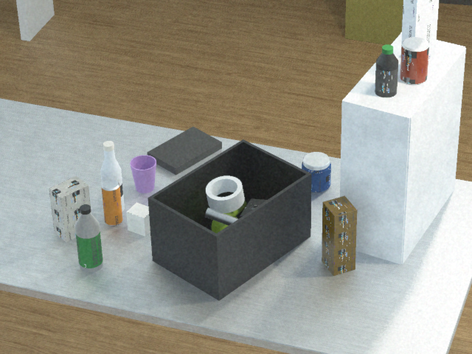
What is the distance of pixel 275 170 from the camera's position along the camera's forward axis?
401.9 centimetres

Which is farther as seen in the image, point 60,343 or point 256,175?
point 60,343

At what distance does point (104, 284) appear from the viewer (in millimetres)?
3902

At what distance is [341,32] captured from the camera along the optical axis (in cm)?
689.0

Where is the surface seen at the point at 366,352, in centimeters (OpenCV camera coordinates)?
(33.6, 45.2, 365.4)

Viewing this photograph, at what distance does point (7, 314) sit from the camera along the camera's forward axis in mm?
5236

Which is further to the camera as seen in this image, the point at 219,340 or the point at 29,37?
the point at 29,37

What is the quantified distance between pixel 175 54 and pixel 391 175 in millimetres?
3104

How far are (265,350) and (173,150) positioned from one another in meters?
1.009

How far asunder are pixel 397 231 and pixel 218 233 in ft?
1.698

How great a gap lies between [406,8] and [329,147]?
7.490ft

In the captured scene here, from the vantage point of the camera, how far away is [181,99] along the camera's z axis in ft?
21.079

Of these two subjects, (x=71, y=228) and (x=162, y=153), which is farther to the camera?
(x=162, y=153)

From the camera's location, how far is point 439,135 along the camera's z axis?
3.939 metres

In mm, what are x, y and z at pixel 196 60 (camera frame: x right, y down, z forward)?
(-187, -550, 6699)

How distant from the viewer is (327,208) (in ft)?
12.541

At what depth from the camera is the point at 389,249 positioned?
3934 mm

